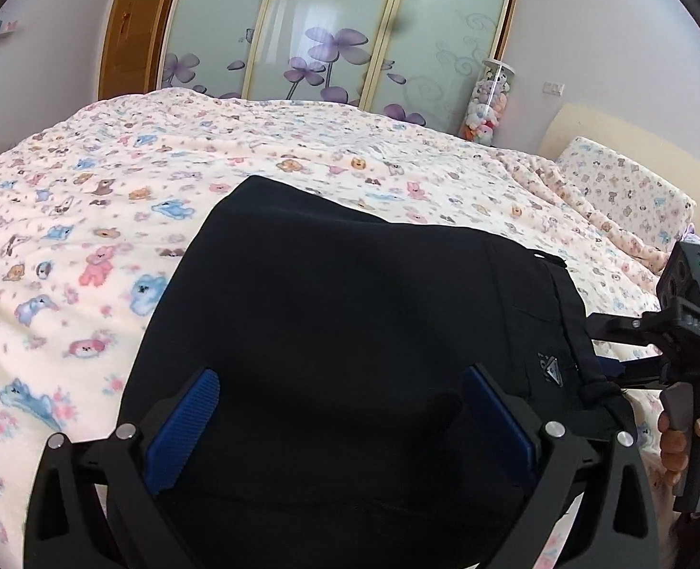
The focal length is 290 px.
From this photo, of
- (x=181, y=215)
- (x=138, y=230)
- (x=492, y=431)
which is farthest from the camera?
(x=181, y=215)

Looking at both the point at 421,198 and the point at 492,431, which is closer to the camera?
the point at 492,431

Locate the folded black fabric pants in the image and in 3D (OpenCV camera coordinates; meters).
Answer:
(352, 337), at (0.001, 0.024, 0.131)

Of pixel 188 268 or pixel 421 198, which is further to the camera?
pixel 421 198

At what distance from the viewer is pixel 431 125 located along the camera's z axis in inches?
75.90

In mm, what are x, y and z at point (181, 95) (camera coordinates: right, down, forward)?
(-581, -662, 738)

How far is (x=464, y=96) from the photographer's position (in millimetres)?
1776

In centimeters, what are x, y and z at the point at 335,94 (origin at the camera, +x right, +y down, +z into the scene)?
(-9.0, -132.0, 173.7)

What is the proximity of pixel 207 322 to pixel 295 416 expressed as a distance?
0.06 meters

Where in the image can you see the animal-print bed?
(80, 242)

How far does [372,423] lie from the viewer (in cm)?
11.2

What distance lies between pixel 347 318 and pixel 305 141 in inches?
22.22

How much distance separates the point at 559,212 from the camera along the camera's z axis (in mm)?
647

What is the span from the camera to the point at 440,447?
10.8 centimetres

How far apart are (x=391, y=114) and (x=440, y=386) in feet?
7.13

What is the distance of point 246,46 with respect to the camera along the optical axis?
1.42 metres

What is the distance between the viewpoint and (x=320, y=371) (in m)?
0.12

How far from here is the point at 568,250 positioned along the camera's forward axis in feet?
1.49

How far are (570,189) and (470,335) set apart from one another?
1.03m
